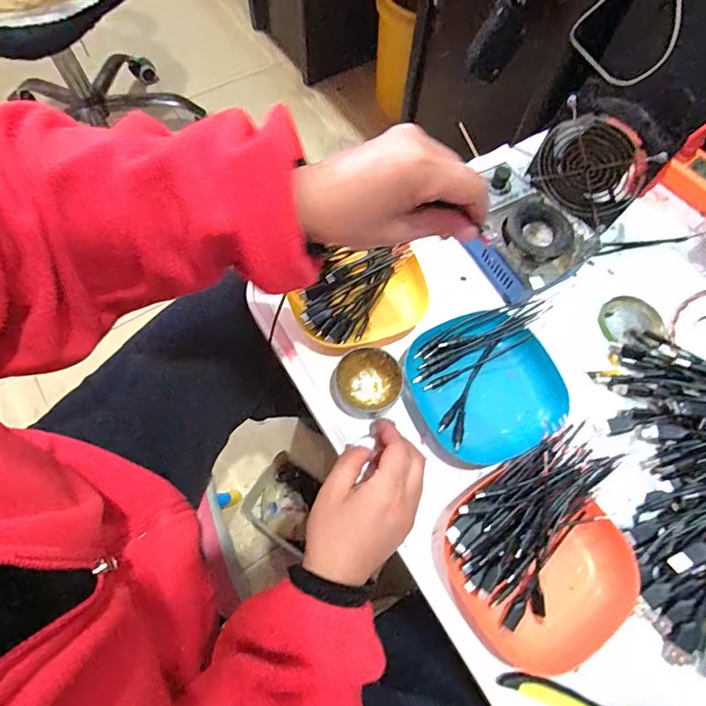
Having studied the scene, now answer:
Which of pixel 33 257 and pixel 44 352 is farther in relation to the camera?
pixel 44 352

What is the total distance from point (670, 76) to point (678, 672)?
0.624 m

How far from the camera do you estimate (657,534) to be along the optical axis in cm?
38.8

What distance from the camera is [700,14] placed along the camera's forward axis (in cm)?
50.1

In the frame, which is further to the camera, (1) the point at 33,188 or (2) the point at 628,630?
(2) the point at 628,630

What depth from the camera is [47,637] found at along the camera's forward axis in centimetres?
22.0

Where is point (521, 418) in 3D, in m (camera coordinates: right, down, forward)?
(0.158, 0.062, 0.426)

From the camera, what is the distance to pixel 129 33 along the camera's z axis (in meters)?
1.305

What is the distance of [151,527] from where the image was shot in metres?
0.403

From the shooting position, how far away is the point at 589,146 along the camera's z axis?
0.478 metres

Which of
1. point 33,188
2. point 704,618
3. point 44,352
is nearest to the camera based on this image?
point 33,188

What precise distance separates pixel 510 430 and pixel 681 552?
164 mm

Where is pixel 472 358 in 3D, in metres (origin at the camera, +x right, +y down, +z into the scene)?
(0.119, 0.006, 0.450)

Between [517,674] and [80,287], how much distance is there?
43.4cm

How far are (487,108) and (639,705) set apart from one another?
2.624 feet

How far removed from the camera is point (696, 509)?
1.267 feet

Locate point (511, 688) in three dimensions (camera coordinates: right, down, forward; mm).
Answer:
(120, 256, 344)

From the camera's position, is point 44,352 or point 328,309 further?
point 328,309

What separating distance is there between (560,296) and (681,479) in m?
0.210

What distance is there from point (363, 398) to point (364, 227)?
0.641 ft

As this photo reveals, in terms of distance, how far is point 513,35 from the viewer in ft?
2.226

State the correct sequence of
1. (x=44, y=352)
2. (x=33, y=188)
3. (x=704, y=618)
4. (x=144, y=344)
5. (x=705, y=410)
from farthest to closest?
(x=144, y=344) > (x=705, y=410) > (x=704, y=618) > (x=44, y=352) > (x=33, y=188)

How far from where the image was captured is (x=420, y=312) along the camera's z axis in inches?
17.73
